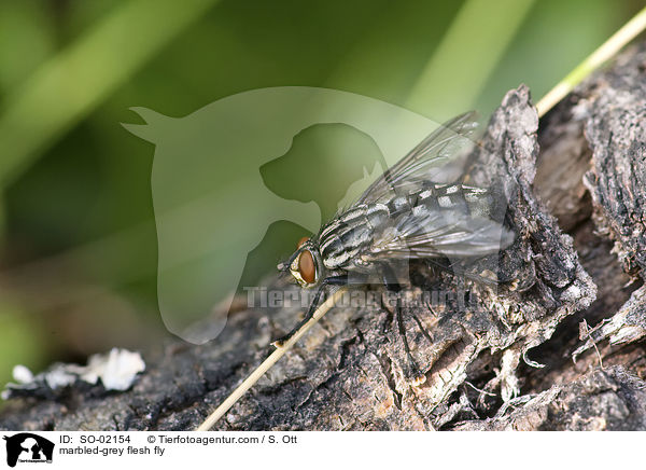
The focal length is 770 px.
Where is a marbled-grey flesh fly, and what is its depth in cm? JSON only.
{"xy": [402, 225], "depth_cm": 4.4}
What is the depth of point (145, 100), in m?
0.051
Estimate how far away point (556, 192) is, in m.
0.045
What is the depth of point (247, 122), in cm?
5.1
